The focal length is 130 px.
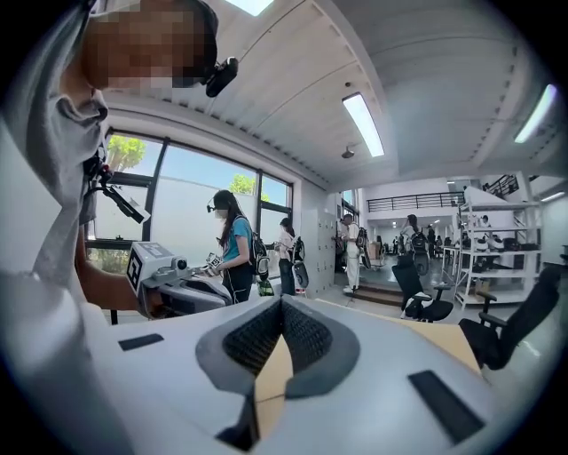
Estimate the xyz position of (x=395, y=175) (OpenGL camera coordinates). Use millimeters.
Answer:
(2511, 1202, -2376)

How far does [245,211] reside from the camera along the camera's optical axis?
2.340 meters

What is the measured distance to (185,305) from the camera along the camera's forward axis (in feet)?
0.513

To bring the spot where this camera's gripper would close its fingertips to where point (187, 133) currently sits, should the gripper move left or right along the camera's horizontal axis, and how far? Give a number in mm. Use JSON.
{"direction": "left", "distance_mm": 1275}

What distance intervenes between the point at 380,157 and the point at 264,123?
230.6cm

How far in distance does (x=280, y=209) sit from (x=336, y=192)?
1775mm

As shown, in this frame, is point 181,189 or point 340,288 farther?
point 340,288

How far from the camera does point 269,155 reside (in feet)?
7.116

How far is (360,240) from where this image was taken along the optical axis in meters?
2.388

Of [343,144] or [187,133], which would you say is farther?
[343,144]

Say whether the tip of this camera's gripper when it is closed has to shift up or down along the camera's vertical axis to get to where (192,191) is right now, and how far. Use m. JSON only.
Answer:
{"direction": "up", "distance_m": 0.601}

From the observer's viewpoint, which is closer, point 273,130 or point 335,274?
point 273,130

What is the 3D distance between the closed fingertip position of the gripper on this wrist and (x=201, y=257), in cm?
214.1

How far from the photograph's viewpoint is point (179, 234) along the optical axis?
1597 mm

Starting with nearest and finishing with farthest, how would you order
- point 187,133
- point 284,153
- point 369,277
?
point 187,133
point 284,153
point 369,277

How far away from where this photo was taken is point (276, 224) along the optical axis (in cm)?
279.4

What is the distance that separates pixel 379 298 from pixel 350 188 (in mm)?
2636

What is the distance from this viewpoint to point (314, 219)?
259.9 centimetres

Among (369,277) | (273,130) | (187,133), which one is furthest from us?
(369,277)

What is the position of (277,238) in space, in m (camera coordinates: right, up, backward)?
(-0.129, -0.202, -2.812)

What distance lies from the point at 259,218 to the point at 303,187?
1.243m

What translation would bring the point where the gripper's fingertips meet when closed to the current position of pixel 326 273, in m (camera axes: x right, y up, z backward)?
(0.945, -0.918, -2.685)

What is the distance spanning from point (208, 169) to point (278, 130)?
1251 mm

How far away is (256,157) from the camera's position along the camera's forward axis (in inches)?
81.88

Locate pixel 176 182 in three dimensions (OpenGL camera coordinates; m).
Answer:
(-1.499, 0.650, -1.527)

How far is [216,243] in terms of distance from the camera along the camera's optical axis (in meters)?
1.991

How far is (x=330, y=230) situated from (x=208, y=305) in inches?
117.57
